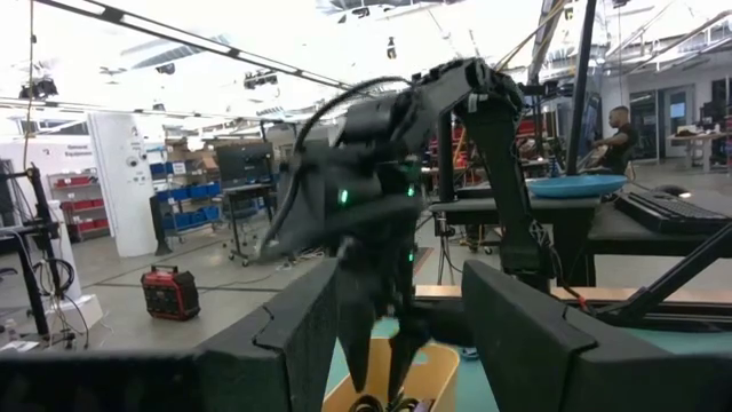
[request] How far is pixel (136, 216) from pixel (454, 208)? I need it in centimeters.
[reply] 547.9 cm
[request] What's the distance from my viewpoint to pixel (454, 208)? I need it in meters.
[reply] 1.101 m
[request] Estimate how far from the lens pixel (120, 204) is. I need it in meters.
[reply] 5.125 m
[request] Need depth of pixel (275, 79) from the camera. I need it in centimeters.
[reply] 539.7 cm
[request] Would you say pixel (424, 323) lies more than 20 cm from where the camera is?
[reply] Yes
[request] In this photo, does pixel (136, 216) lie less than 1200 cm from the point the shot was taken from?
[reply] Yes
